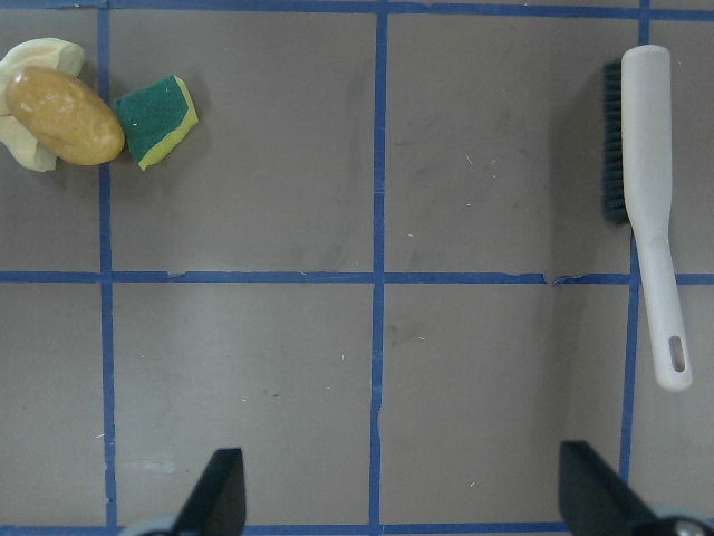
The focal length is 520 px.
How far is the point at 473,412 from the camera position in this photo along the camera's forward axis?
0.481m

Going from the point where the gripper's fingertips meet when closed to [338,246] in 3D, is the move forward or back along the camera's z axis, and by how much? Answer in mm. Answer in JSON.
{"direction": "forward", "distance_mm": 304}

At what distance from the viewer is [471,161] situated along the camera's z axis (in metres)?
0.461

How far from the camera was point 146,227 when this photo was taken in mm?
459

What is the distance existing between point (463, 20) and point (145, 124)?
0.286m

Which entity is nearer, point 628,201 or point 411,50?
point 628,201

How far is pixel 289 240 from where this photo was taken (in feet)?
1.518

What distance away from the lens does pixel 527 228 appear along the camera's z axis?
1.534 ft

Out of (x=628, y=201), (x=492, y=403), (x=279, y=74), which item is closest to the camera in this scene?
(x=628, y=201)

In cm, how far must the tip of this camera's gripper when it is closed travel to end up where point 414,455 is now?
34.4

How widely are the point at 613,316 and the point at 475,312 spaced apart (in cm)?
12.8

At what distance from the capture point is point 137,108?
16.96 inches

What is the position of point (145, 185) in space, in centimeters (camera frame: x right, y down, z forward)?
(-18.8, -7.4, 45.7)

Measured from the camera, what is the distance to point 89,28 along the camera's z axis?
0.447 meters

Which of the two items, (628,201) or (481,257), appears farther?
(481,257)

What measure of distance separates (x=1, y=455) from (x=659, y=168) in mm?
626

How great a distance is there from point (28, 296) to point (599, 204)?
1.702 ft

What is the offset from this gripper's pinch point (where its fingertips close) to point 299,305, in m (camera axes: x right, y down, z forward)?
(-0.065, -0.026, 0.307)

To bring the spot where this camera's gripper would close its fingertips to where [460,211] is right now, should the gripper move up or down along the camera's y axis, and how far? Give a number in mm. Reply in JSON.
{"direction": "up", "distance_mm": 110}

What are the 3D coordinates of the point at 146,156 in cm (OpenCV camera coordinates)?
(-17.7, -9.4, 43.2)

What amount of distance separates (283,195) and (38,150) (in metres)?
0.205

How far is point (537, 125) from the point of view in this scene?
0.460 m

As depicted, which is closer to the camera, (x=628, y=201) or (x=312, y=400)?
(x=628, y=201)

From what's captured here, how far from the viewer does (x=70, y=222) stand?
0.458 metres

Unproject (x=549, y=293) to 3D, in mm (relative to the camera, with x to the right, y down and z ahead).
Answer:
(174, 21, 473)

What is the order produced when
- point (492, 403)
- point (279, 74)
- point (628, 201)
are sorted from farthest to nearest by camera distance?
point (492, 403)
point (279, 74)
point (628, 201)

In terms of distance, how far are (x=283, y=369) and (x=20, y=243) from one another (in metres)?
0.258
